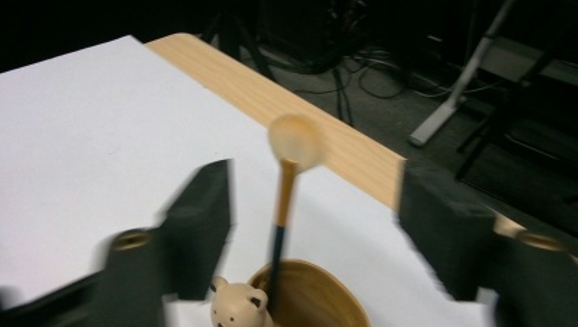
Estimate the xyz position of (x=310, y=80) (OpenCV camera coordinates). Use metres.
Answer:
(0.116, -0.442, 1.628)

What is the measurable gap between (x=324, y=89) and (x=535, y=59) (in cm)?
87.2

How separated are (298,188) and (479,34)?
151.2cm

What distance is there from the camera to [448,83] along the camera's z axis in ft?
5.462

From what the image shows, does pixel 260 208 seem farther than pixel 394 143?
No

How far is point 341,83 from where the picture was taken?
5.351ft

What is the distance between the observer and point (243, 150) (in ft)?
1.145

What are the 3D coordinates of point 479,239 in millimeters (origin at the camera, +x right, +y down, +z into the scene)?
(41, 16, 66)

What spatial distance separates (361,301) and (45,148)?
0.358 meters

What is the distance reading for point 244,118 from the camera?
1.270 ft

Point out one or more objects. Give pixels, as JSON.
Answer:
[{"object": "spoon", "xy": [295, 146]}]

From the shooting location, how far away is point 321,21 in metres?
1.447

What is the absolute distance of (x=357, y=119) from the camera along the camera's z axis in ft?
4.722

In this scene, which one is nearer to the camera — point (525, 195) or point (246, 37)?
point (525, 195)

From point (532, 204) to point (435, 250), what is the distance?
144.3 cm

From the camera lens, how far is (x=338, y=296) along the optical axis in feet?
0.596

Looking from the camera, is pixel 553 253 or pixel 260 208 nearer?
pixel 553 253

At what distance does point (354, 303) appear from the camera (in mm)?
173
